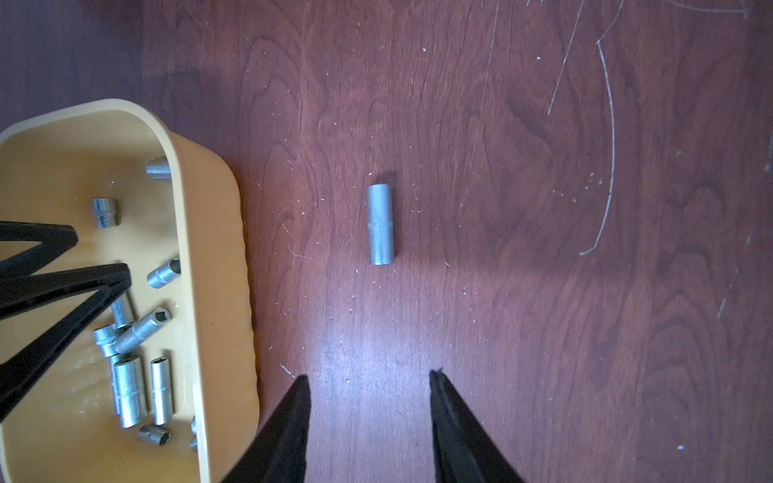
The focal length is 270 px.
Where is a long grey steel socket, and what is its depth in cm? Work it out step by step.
Location: (379, 224)
Endpoints: (378, 184), (382, 264)
Size in the image = √((382 − 378)² + (264 − 184)²) = 80 px
Actual size ≈ 4.7 cm
Depth = focal length × actual size ÷ size in the image = 270 × 4.7 ÷ 80 = 15.9 cm
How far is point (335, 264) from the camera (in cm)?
19.1
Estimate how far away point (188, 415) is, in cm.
21.8
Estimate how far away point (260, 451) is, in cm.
6.4
